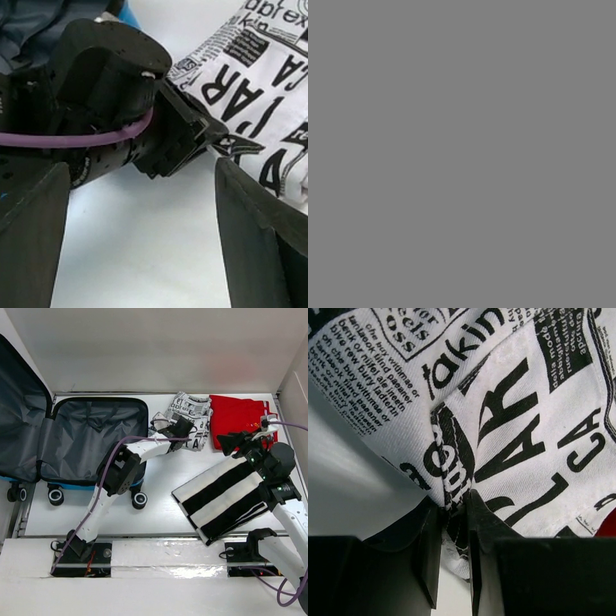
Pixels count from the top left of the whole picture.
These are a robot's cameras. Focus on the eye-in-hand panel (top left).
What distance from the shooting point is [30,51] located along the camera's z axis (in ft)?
2.136

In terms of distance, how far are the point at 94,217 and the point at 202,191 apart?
4.80 inches

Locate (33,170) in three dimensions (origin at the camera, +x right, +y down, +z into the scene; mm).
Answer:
(-75, 10, 282)

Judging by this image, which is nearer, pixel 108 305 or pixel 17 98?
pixel 17 98

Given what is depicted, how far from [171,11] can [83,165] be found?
0.407 metres

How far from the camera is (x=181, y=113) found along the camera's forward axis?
0.376 meters

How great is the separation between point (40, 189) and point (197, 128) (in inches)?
10.68

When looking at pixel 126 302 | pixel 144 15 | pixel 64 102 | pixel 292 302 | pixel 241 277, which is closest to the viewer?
pixel 292 302

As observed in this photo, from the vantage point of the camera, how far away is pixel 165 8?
2.131 feet

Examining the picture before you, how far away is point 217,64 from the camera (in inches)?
19.73

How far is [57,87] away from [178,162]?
0.153 metres

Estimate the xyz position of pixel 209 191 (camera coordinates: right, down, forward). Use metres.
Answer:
(0.057, 0.036, 0.458)

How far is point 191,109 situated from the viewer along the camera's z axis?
1.370 ft

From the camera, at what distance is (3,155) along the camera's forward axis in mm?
267

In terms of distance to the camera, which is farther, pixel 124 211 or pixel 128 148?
pixel 124 211

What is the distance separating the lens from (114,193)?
0.502 m

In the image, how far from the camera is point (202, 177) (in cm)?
47.0
